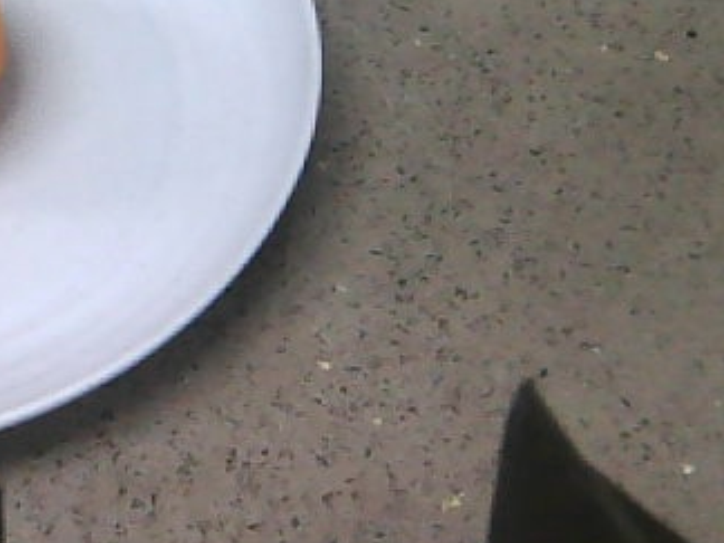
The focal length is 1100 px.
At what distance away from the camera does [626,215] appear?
1.027ft

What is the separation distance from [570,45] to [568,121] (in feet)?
0.096

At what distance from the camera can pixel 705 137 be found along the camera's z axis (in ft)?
1.089

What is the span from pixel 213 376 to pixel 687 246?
5.26 inches

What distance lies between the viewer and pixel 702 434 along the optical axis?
11.16 inches

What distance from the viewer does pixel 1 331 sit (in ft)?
0.856

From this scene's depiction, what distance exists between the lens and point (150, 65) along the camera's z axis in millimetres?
310

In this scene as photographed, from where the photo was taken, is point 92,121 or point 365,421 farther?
point 92,121

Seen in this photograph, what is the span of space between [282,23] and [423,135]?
0.171ft

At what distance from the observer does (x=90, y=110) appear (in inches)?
11.82

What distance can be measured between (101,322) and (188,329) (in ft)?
0.082

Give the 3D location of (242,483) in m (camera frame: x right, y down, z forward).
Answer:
(-0.028, 0.049, 0.256)

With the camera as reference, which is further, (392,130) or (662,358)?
(392,130)

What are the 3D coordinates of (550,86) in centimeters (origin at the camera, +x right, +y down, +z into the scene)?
(5.5, -5.5, 33.3)

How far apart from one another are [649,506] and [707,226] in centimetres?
8.5

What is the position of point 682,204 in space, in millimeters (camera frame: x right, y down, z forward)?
(87, -19, 318)

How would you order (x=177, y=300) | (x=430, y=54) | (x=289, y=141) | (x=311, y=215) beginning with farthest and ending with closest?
(x=430, y=54) → (x=311, y=215) → (x=289, y=141) → (x=177, y=300)

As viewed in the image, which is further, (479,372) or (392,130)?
(392,130)

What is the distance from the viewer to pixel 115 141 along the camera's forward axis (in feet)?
0.970

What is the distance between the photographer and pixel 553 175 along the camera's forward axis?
1.037 feet

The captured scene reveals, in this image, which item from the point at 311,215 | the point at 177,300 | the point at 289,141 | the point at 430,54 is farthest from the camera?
the point at 430,54

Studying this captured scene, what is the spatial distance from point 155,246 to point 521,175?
4.17 inches

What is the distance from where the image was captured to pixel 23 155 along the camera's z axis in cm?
29.0
